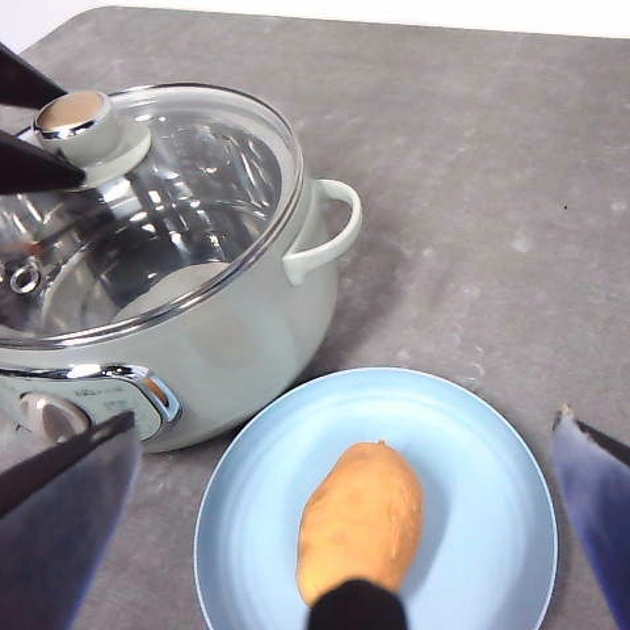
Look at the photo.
The potato lies, in relation to the lid, on the right side of it in the image.
To place the plate at (484, 565) at the potato, the robot would have to move it horizontally to the left in the image.
Along the image's vertical axis, the potato is displaced from the lid in this direction: down.
The plate at (484, 565) is the target; the vertical direction the lid needs to travel in the image is down.
Pushing the potato to the lid moves it, in depth from the camera, farther
